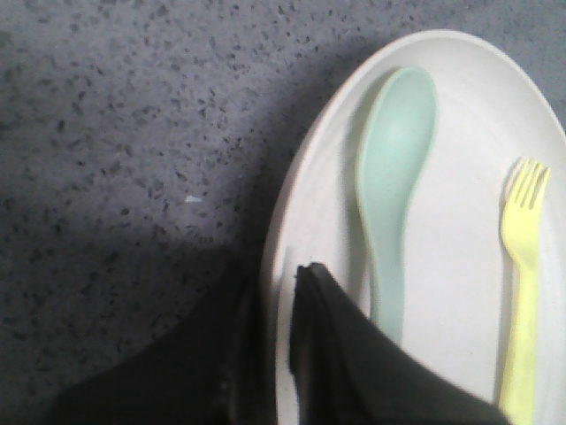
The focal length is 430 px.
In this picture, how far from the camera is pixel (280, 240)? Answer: 4.7 inches.
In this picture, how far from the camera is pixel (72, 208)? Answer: 4.5 inches.
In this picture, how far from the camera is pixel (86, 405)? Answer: 2.3 inches.
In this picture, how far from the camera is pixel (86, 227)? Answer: 4.6 inches.
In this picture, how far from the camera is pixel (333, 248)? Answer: 6.1 inches.
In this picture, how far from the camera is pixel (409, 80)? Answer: 6.6 inches.
